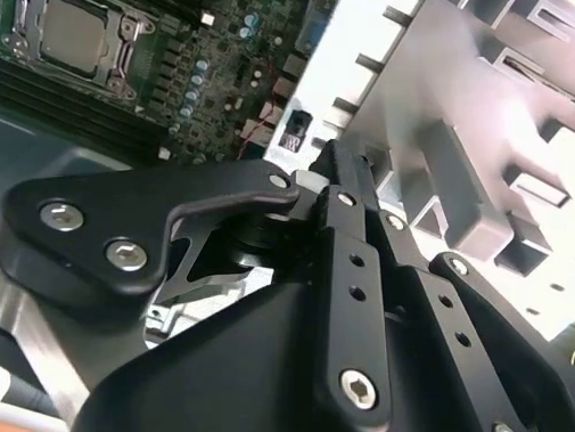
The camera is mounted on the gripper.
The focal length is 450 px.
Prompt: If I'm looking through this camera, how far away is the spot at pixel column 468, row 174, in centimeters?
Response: 28.9cm from the camera.

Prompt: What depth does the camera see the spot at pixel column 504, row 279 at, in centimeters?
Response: I'd estimate 45.5cm.

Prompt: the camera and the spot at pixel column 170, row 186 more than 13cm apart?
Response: No

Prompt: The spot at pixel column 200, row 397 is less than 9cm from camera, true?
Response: Yes

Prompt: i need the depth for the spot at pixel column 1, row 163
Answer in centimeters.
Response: It's 33.5cm away.

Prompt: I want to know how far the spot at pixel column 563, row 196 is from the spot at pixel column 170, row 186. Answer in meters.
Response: It comes to 0.383m.

